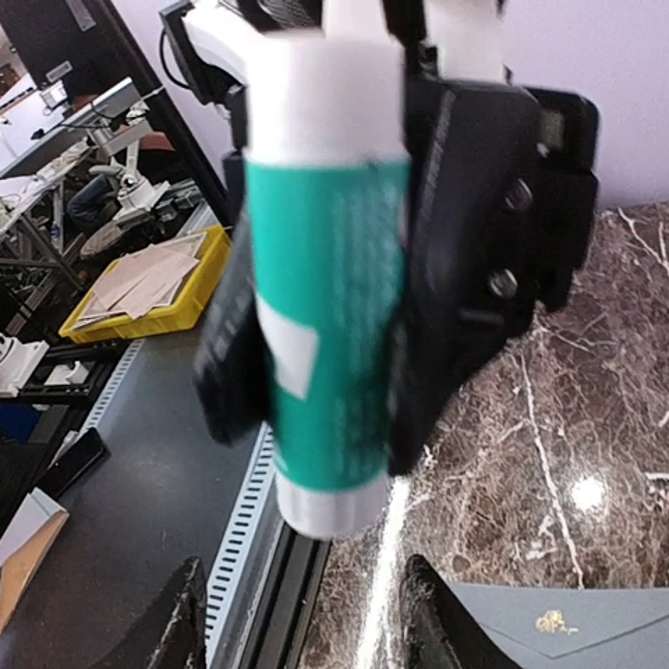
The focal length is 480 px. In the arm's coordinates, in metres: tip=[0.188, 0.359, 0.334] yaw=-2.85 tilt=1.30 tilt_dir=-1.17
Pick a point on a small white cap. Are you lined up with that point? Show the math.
Small white cap: pixel (319, 514)
Going straight down, the gripper lands: below the image
Gap right in the image ≈ 0.015 m
Gap up in the image ≈ 0.000 m
Image right, in the arm's axes = (cos(yaw), sin(yaw)) = (cos(-2.85), sin(-2.85)) = (-0.958, -0.287)
Image up, in the arm's axes = (-sin(yaw), cos(yaw)) = (0.287, -0.958)
Move = gap right * image right + gap up * image up = 0.015 * (-0.958, -0.287) + 0.000 * (0.287, -0.958) = (-0.014, -0.004) m
Target = tip + move = (0.188, 0.359) + (-0.014, -0.004) = (0.174, 0.355) m
Distance to move = sqrt((-0.014)^2 + (-0.004)^2) = 0.015 m
Lined up (within 0.02 m)? 0.015 < 0.02, so yes
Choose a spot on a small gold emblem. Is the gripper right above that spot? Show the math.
Small gold emblem: pixel (552, 623)
Going straight down, the gripper lands: below the image
Gap right in the image ≈ 0.081 m
Gap up in the image ≈ 0.032 m
Image right, in the arm's axes = (cos(yaw), sin(yaw)) = (cos(-2.85), sin(-2.85)) = (-0.958, -0.287)
Image up, in the arm's axes = (-sin(yaw), cos(yaw)) = (0.287, -0.958)
Move = gap right * image right + gap up * image up = 0.081 * (-0.958, -0.287) + 0.032 * (0.287, -0.958) = (-0.068, -0.054) m
Target = tip + move = (0.188, 0.359) + (-0.068, -0.054) = (0.120, 0.305) m
Distance to move = sqrt((-0.068)^2 + (-0.054)^2) = 0.087 m
Lined up (within 0.02 m)? 0.087 >= 0.02, so no
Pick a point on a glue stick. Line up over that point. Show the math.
Glue stick: pixel (325, 152)
Going straight down, the gripper lands: below the image
Gap right in the image ≈ 0.035 m
Gap up in the image ≈ 0.013 m
Image right, in the arm's axes = (cos(yaw), sin(yaw)) = (cos(-2.85), sin(-2.85)) = (-0.958, -0.287)
Image up, in the arm's axes = (-sin(yaw), cos(yaw)) = (0.287, -0.958)
Move = gap right * image right + gap up * image up = 0.035 * (-0.958, -0.287) + 0.013 * (0.287, -0.958) = (-0.030, -0.022) m
Target = tip + move = (0.188, 0.359) + (-0.030, -0.022) = (0.158, 0.337) m
Distance to move = sqrt((-0.030)^2 + (-0.022)^2) = 0.037 m
Lined up already (within 0.02 m)? 0.037 >= 0.02, so no
